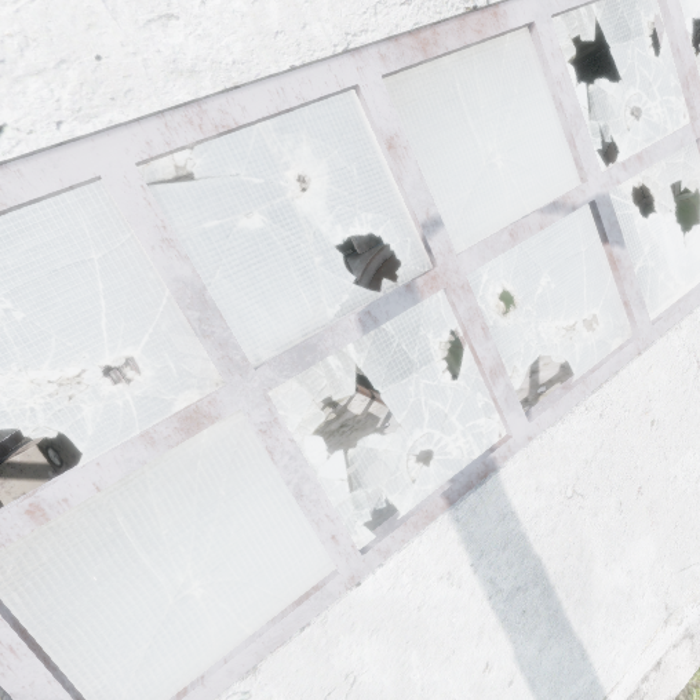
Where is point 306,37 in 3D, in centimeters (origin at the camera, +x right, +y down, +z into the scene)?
(-20, -152, 210)

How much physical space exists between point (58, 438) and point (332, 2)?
5373mm

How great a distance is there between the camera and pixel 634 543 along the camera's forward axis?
3.17 metres

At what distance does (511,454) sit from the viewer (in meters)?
2.77

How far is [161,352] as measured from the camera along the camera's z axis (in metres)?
19.0

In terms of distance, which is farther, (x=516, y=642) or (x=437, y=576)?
(x=516, y=642)

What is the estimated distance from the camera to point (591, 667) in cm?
311

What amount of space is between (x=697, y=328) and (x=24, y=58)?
4.36 meters

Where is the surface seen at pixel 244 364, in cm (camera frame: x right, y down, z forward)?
(-50, 6, 218)

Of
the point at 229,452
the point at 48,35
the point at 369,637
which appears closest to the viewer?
the point at 48,35

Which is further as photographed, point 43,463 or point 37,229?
point 37,229

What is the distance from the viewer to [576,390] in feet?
9.55

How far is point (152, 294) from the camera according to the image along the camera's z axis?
61.3 ft

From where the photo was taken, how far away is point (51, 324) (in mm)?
9253

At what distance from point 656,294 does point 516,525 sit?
940cm

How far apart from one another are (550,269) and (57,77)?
15.1 metres

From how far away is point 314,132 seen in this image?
1125 cm

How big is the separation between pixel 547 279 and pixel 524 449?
523 inches

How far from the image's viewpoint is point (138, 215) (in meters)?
1.98

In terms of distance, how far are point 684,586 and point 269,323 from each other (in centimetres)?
1827

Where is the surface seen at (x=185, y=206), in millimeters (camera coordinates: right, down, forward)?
(-4588, -4103, 12714)

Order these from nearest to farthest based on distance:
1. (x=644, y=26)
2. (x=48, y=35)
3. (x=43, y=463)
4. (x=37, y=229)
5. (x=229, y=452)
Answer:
1. (x=48, y=35)
2. (x=43, y=463)
3. (x=229, y=452)
4. (x=37, y=229)
5. (x=644, y=26)

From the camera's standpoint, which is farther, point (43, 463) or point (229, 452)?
point (229, 452)
